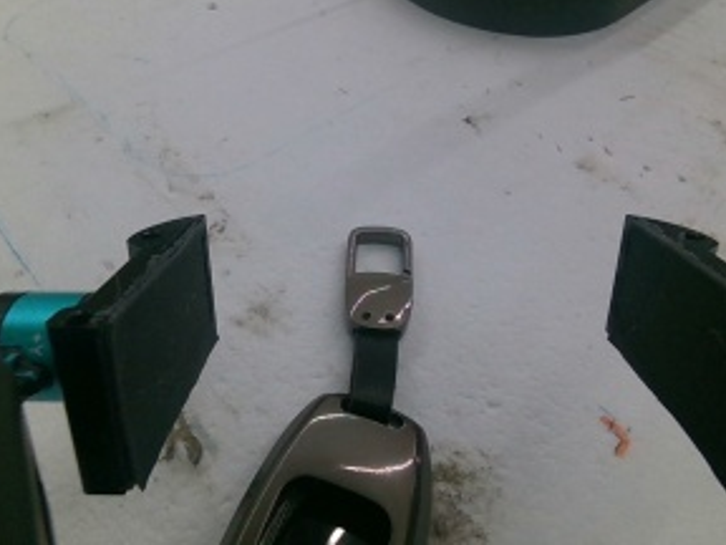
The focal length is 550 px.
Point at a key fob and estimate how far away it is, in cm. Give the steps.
Position in the image: (339, 490)
Edge pixels: (260, 469), (429, 469)
Span in pixels = 429 - 260 = 169 px
Actual span ≈ 3.8 cm
Depth = focal length · actual span / span in pixels = 550 · 3.8 / 169 = 12.4 cm
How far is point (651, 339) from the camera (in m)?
0.094
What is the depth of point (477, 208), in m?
0.204
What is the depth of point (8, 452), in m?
0.053
